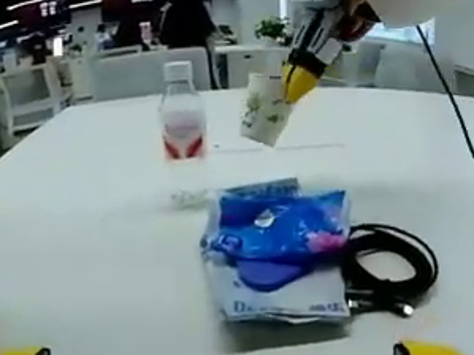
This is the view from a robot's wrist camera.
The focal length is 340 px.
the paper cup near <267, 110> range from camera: 0.393 meters.
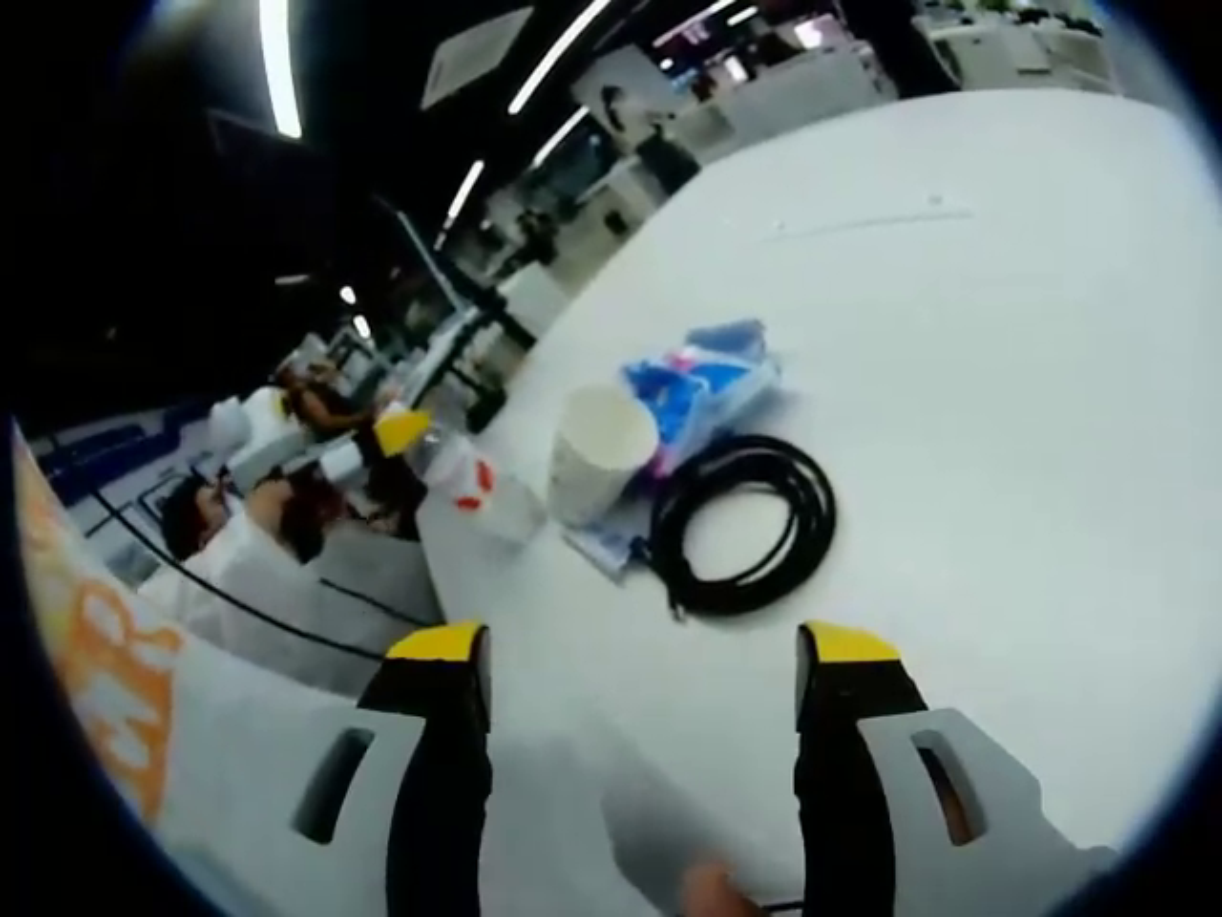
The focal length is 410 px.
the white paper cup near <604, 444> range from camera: 0.240 meters.
